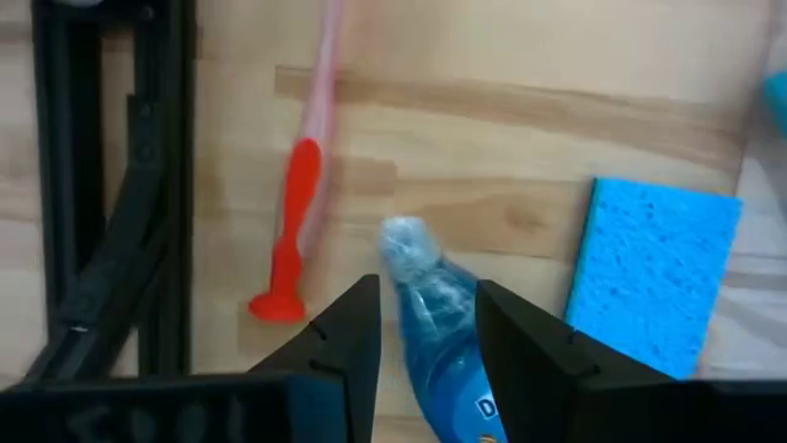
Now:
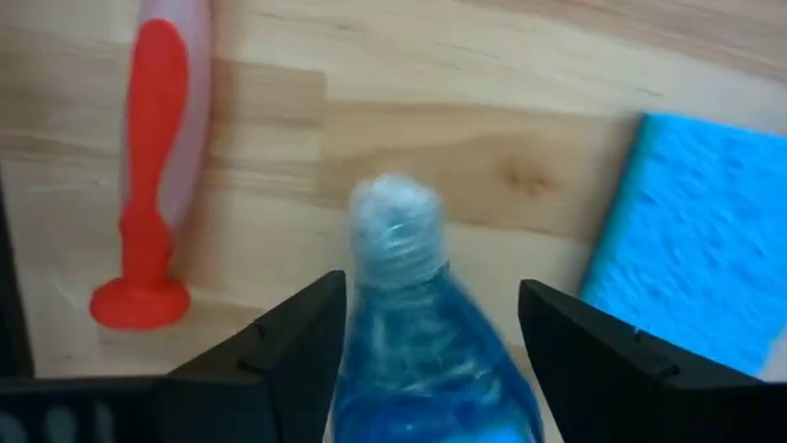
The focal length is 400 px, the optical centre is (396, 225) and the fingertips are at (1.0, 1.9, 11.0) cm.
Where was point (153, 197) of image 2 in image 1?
[294, 237]
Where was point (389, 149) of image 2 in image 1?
[434, 206]
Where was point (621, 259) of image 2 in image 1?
[589, 270]
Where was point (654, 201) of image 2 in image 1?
[603, 231]
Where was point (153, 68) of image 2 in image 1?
[303, 163]
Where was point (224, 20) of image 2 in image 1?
[339, 135]
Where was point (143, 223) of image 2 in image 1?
[286, 253]
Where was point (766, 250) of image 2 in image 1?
[686, 262]
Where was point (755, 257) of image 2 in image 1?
[678, 267]
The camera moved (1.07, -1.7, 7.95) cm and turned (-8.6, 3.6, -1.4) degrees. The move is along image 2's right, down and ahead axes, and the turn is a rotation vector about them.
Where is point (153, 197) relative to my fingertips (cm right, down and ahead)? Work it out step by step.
Match in image 1: (294, 237)
Lens distortion: small
Corrected for the turn = (294, 237) rotated by (8.6, -3.6, 1.4) degrees = (266, 173)
Shift in x = 266 - 153 = 113 px
Pixels from centre = 266 - 396 = -130 px
Depth = (focal length * move right - pixels from centre * move ahead) / shift = (400 * 1.07 - (-130) * 7.95) / 113 = (428 - (-1033.5)) / 113 = 1461.5 / 113 = 12.9 cm
Right of the camera ~ -8.0 cm
Down from the camera ~ -0.9 cm
From the fingertips = (right, down, depth) - fingertips = (-8.0, -0.9, 12.9) - (1.0, 1.9, 11.0) = (-9.0, -2.8, 1.9) cm
Between the fingers? no
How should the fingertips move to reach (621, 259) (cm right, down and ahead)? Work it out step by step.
Match in image 1: (589, 270)
Lens distortion: small
Corrected for the turn = (589, 270) rotated by (8.6, -3.6, 1.4) degrees = (557, 214)
Shift in x = 557 - 621 = -64 px
Pixels from centre = 557 - 396 = 161 px
Depth = (focal length * move right - pixels from centre * move ahead) / shift = (400 * 1.07 - 161 * 7.95) / (-64) = (428 - 1279.95) / (-64) = -851.95 / (-64) = 13.3 cm
Right of the camera = (x - centre x) * depth / focal length = (621 - 396) * 13.3 / 400 = 7.5 cm
Down from the camera = (y - centre y) * depth / focal length = (259 - 225) * 13.3 / 400 = 1.1 cm
From the fingertips = (right, down, depth) - fingertips = (7.5, 1.1, 13.3) - (1.0, 1.9, 11.0) = (6.5, -0.8, 2.3) cm
Between the fingers? no
